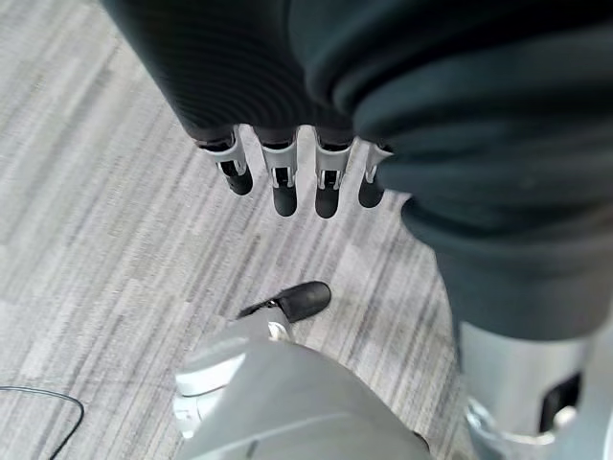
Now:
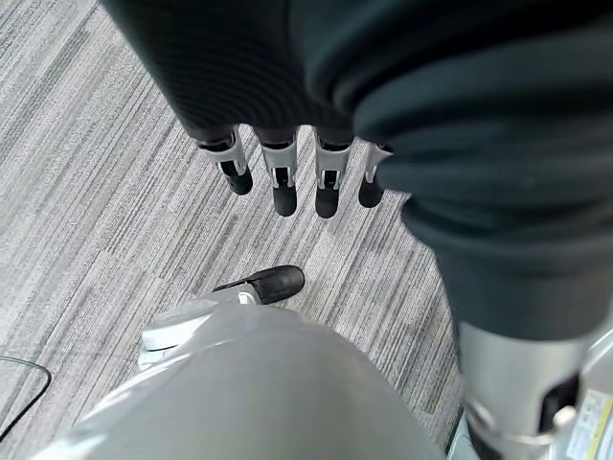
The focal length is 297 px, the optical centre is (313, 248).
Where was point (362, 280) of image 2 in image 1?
[391, 292]
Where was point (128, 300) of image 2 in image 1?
[157, 325]
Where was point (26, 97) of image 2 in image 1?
[55, 136]
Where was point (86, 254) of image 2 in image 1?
[116, 282]
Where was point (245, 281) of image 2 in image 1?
[271, 300]
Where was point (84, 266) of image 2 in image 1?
[114, 295]
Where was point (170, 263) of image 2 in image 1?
[197, 286]
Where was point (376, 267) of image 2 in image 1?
[405, 278]
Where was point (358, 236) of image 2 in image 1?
[383, 246]
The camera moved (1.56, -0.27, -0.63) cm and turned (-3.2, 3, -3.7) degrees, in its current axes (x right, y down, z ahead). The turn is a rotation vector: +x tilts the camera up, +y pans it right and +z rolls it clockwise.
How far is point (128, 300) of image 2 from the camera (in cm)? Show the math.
In image 1: (157, 325)
Lens distortion: small
With the camera's turn undone = (157, 325) rotated by (3.2, -3, 3.7) degrees = (134, 299)
Parallax in x = 134 − 128 = 6 px, too small to triangulate
Depth by eye ≈ 50.9 cm
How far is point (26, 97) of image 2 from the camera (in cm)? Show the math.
In image 1: (55, 136)
Lens distortion: small
With the camera's turn undone = (55, 136) rotated by (3.2, -3, 3.7) degrees = (28, 92)
Parallax in y = 92 − 97 = -5 px, too small to triangulate
Depth by eye ≈ 51.2 cm
